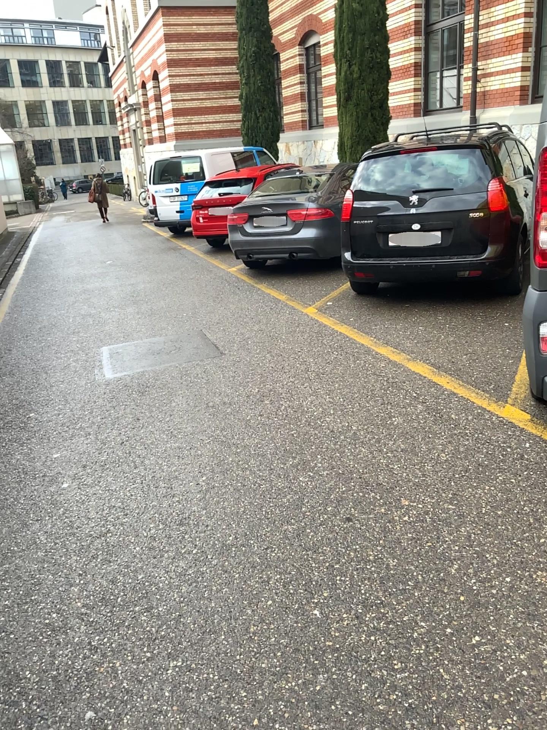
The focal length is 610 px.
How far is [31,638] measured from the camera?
2.20 meters

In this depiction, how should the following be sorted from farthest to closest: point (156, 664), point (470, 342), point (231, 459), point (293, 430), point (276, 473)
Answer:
point (470, 342)
point (293, 430)
point (231, 459)
point (276, 473)
point (156, 664)

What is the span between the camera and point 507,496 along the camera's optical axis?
2.75 meters

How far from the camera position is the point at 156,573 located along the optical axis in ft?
8.14

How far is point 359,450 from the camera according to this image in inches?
131

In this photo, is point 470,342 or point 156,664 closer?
point 156,664

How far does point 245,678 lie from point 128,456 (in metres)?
1.83

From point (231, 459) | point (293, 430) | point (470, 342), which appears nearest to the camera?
point (231, 459)

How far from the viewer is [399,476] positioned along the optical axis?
3.02m

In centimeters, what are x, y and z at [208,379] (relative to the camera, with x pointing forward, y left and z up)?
(465, 49, -17)

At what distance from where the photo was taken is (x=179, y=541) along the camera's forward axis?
267 cm

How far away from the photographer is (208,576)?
7.97ft

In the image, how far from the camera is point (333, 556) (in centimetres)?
248

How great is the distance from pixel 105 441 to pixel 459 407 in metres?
2.19

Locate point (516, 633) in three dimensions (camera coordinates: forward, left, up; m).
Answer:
(2.01, -0.81, -0.91)

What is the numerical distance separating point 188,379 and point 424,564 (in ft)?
8.93

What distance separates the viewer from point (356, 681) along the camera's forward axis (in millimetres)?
1883

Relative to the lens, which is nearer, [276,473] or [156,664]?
[156,664]

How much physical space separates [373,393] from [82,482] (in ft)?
6.28

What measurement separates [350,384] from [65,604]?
2.43 meters

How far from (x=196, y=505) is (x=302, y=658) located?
1.11 metres

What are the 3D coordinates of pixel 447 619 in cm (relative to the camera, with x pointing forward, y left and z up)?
(209, -60, -90)
